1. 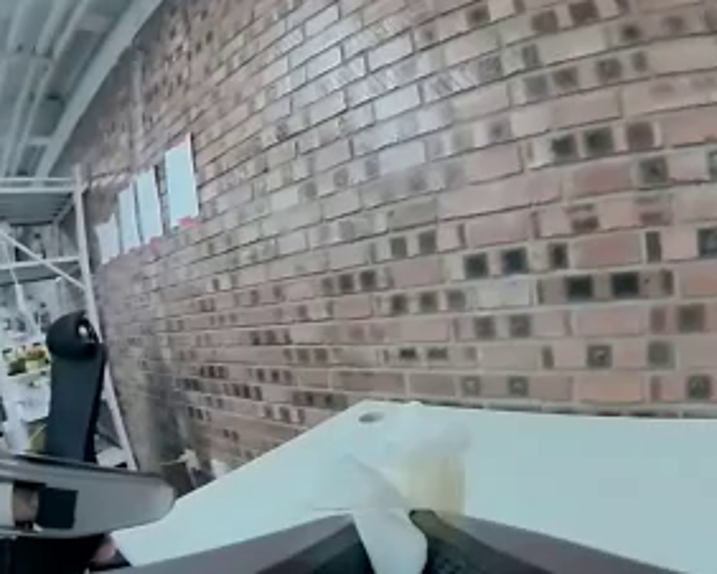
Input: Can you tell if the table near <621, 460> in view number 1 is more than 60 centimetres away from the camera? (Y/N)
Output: N.
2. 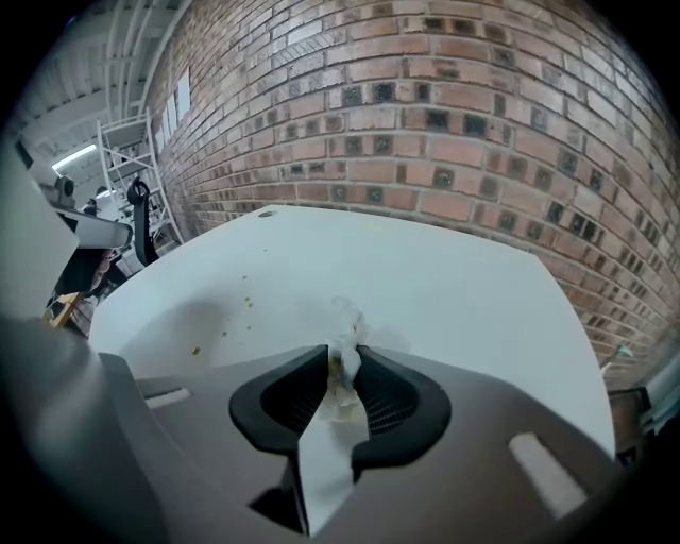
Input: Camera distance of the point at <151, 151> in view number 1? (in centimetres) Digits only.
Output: 150.6
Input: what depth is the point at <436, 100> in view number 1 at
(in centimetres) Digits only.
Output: 72.6
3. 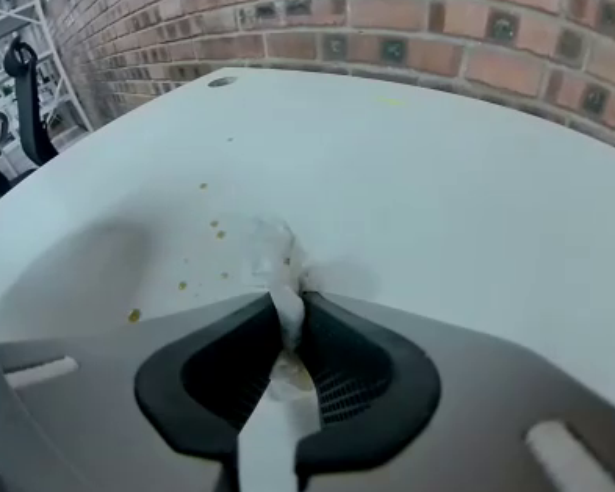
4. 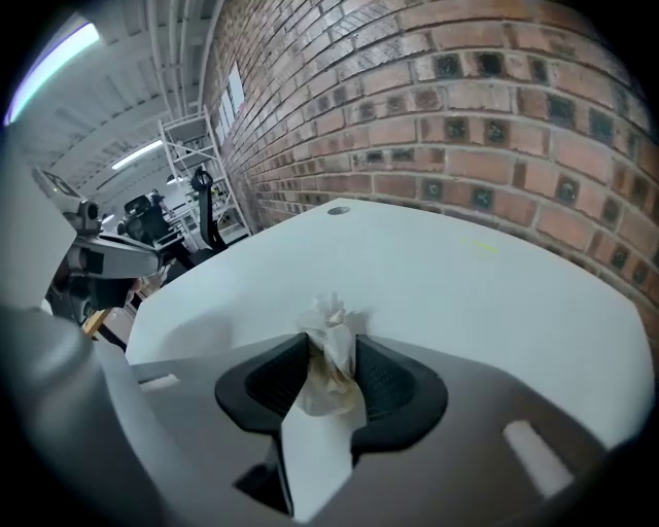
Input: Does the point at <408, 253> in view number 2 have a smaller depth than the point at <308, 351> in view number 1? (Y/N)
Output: Y.
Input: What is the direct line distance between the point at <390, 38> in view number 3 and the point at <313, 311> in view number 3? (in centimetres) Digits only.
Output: 38.3
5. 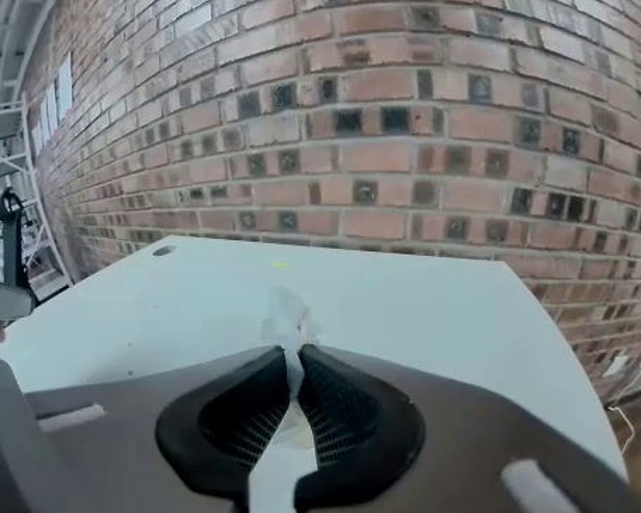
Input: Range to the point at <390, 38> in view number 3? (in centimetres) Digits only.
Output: 25.3
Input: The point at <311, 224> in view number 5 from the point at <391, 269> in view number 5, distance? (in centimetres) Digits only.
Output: 17.6
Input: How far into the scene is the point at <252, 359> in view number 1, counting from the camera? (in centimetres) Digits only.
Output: 118.6
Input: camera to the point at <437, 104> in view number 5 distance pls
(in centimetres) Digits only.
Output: 27.0
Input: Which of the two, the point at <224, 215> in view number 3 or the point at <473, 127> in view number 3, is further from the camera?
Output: point at <473, 127> in view number 3
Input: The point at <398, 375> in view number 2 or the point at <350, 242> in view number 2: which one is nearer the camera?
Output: point at <398, 375> in view number 2
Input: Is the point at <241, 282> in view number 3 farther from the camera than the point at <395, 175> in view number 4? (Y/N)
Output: N.
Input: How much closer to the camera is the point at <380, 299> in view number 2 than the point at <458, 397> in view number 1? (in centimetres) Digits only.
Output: 59.0
